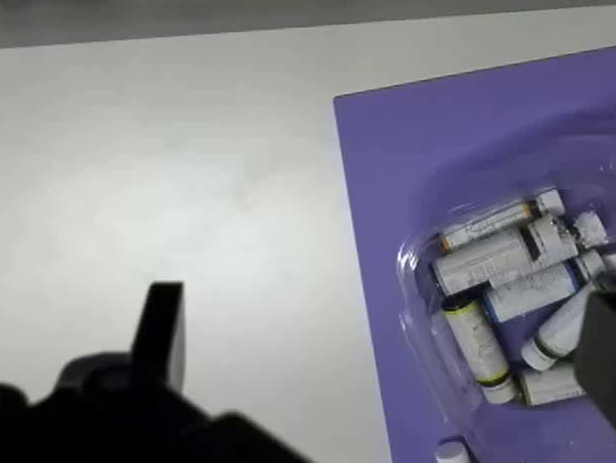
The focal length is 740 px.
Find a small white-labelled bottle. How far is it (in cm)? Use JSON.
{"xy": [514, 212], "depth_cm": 45.5}
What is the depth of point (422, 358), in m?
0.521
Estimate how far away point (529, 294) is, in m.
0.470
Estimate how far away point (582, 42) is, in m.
0.449
